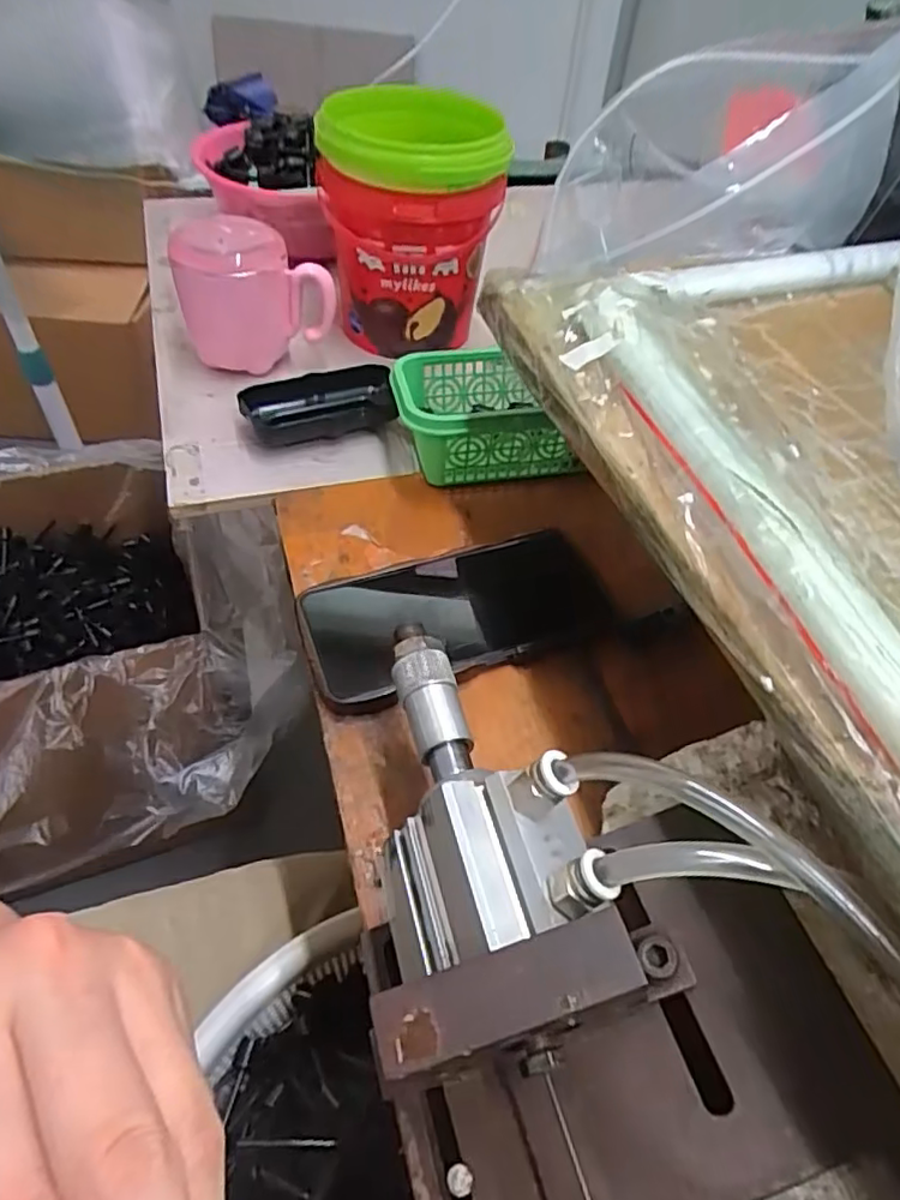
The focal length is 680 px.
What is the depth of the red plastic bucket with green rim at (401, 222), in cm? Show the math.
Opposite edges: (413, 84), (413, 353)
Actual size ~ 20.5 cm
Size in pixels = 353 - 84 = 269 px
Distance from the camera = focal length * actual size / size in pixels = 680 * 20.5 / 269 = 51.8 cm
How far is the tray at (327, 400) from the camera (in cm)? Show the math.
Opposite edges: (241, 415), (391, 386)
Actual size ~ 10.8 cm
Size in pixels = sqrt((391 - 241)**2 + (415 - 386)**2) = 153 px
Distance from the camera = focal length * actual size / size in pixels = 680 * 10.8 / 153 = 48.0 cm
